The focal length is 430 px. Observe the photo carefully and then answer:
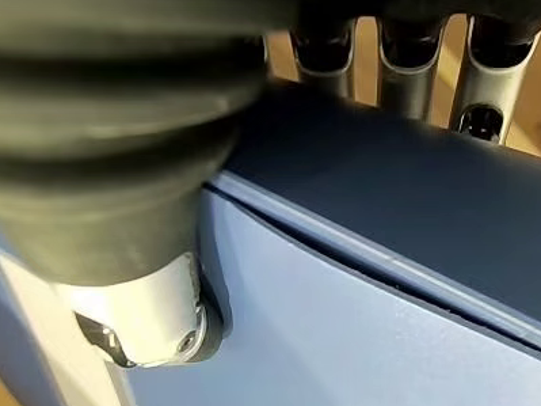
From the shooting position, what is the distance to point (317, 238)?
7.1 centimetres

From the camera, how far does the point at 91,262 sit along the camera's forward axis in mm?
72

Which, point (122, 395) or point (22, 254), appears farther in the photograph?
point (122, 395)

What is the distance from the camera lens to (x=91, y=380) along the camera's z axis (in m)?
0.142

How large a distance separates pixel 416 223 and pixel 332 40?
6.8 cm

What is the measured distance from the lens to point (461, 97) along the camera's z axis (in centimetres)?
11.9

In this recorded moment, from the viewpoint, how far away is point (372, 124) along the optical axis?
91 mm

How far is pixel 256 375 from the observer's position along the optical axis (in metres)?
0.093

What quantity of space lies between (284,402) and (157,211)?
5.1 centimetres

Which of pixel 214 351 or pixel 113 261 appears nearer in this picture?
pixel 113 261

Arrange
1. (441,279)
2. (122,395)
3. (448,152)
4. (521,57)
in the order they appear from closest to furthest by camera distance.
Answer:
(441,279) → (448,152) → (521,57) → (122,395)

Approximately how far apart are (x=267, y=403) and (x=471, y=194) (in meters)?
0.063

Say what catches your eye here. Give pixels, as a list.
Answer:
- folder (439, 387)

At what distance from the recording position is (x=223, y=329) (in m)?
0.092

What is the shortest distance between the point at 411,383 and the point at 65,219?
2.45 inches

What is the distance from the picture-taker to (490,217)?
71 millimetres

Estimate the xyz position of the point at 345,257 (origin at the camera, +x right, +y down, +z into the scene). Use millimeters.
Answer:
(12, 9, 69)

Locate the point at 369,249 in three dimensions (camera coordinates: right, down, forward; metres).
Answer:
(0.016, 0.007, 0.067)
